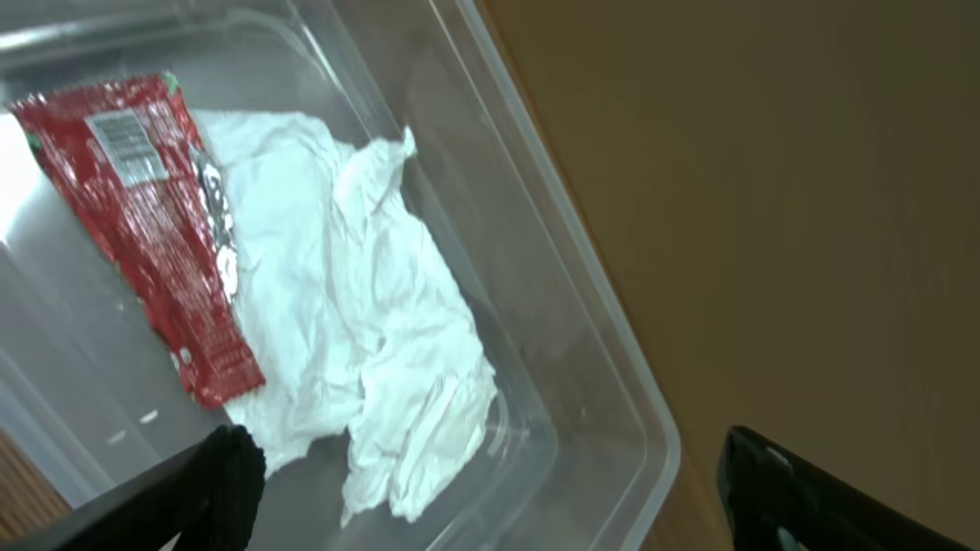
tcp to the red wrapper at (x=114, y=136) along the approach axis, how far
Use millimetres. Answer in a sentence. Counting only the direction the gripper points, the red wrapper is ahead of the jaw tips by 130 mm.
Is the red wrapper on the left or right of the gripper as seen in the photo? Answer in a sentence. Horizontally, the red wrapper is offset from the gripper to the left.
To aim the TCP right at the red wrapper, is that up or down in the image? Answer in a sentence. In this camera frame, the fingers aim at the red wrapper once they move up.
